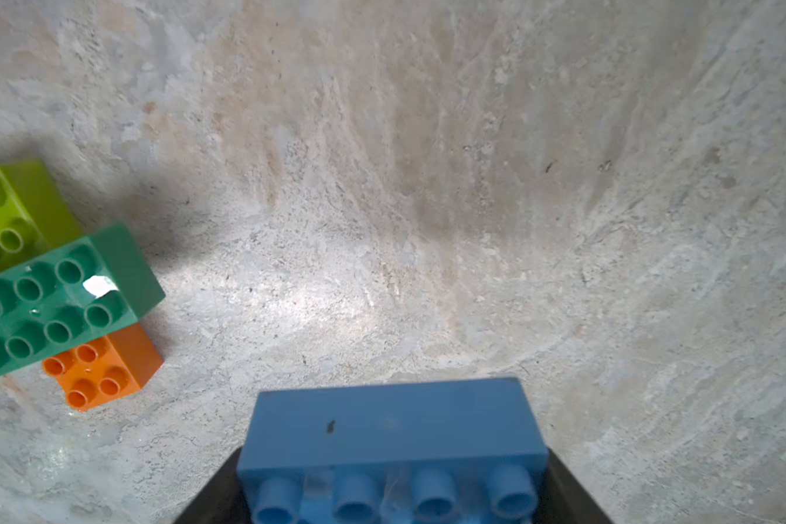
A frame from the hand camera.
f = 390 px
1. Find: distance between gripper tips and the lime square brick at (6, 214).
16.2 cm
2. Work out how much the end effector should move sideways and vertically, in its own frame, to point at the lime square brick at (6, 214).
Left: 14.2 cm; up: 3.0 cm
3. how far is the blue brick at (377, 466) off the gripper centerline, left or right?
Left: 0.2 cm
